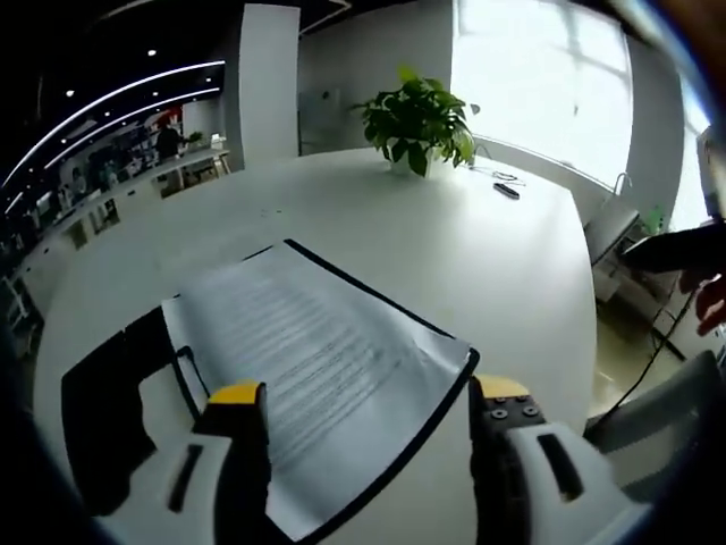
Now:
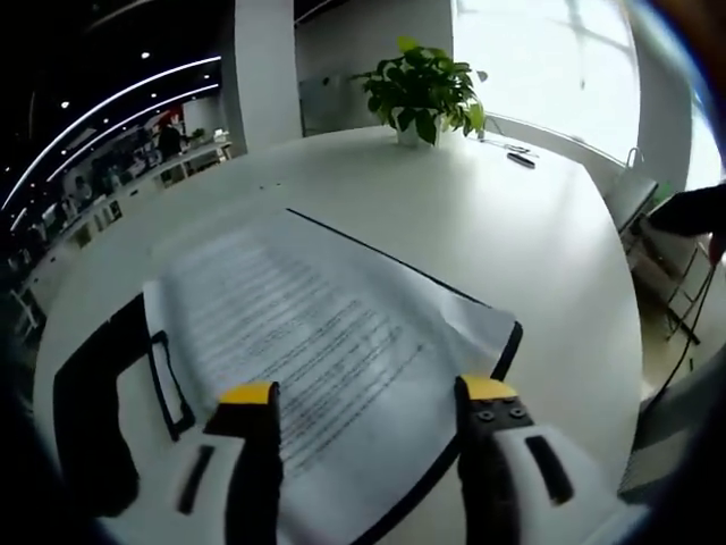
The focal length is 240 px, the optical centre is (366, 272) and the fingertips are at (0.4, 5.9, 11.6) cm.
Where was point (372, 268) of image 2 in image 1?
[361, 304]
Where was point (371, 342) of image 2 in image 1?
[360, 361]
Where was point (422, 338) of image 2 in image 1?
[400, 357]
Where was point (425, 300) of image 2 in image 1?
[402, 331]
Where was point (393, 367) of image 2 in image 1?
[375, 379]
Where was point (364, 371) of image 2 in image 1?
[355, 382]
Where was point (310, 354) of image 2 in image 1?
[313, 368]
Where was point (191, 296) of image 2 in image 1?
[211, 317]
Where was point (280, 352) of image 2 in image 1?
[289, 366]
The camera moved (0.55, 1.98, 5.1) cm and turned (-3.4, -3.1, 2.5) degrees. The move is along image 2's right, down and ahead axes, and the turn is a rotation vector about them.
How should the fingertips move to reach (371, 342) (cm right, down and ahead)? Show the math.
In image 1: (360, 361)
Lens distortion: small
Without the rotation = (360, 361) rotated by (3.4, 3.1, -2.5) degrees = (376, 345)
Disparity in x = 376 - 371 = 5 px, too small to triangulate
Depth by eye ≈ 14.2 cm
Right of the camera = (x - centre x) * depth / focal length = (371 - 366) * 14.2 / 240 = 0.3 cm
Down from the camera = (y - centre y) * depth / focal length = (342 - 272) * 14.2 / 240 = 4.1 cm
Offset = (right, down, depth) - fingertips = (0.3, 4.1, 14.2) - (0.4, 5.9, 11.6) = (-0.1, -1.8, 2.6) cm
Between the fingers? no
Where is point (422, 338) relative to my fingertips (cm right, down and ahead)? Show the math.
In image 1: (400, 357)
Lens distortion: small
Without the rotation = (400, 357) rotated by (3.4, 3.1, -2.5) degrees = (416, 340)
Disparity in x = 416 - 422 = -6 px, too small to triangulate
Depth by eye ≈ 14.0 cm
Right of the camera ≈ 3.4 cm
Down from the camera ≈ 4.1 cm
Offset = (right, down, depth) - fingertips = (3.4, 4.1, 14.0) - (0.4, 5.9, 11.6) = (3.0, -1.8, 2.4) cm
Between the fingers? no
